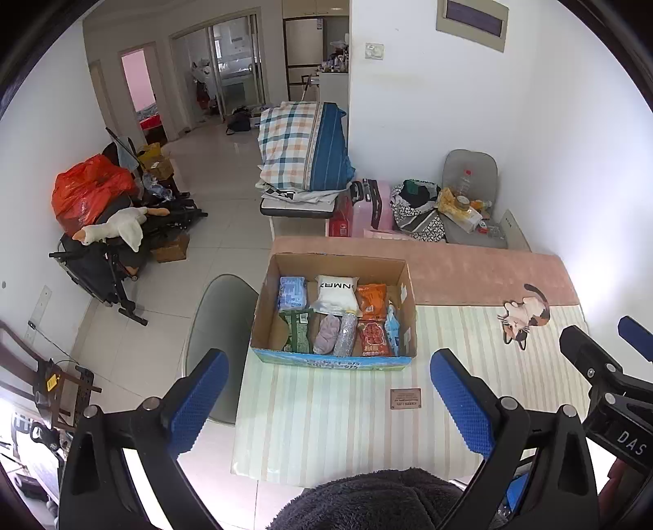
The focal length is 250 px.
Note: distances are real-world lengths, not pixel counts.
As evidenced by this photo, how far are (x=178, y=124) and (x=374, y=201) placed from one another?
429.8cm

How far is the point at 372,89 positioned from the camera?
990 millimetres

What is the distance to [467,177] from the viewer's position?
122.3 cm

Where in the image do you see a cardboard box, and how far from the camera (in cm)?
(261, 314), 54.2 cm

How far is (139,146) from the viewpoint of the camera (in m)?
2.464

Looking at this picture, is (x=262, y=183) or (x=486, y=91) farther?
(x=262, y=183)

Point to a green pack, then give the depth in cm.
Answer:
(299, 331), 54.9 cm

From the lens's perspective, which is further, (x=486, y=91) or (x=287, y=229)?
(x=287, y=229)

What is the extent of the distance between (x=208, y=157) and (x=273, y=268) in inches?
117.44

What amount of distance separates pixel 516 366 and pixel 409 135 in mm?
1225

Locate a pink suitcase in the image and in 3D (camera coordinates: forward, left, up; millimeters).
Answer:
(372, 208), at (1275, -232, 359)

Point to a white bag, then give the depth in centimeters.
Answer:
[336, 288], 61.4 centimeters

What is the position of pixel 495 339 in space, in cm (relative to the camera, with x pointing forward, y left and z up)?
(57.5, -47.3, -17.8)

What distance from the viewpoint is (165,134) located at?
3248mm

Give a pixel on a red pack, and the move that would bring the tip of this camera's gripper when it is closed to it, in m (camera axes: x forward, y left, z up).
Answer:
[374,337], offset (0.420, -0.105, -0.105)

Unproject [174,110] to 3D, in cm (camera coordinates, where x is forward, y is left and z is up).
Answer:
(308.3, 272.4, 295.1)

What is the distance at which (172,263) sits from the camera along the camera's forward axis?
1687 mm

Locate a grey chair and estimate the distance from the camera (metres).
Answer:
(216, 326), 0.533 metres

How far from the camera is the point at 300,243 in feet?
2.588

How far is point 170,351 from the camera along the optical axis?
4.215ft

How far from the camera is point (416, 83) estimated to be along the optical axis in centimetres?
92.0

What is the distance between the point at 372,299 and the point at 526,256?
69.6 cm

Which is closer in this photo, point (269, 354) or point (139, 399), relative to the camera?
point (269, 354)
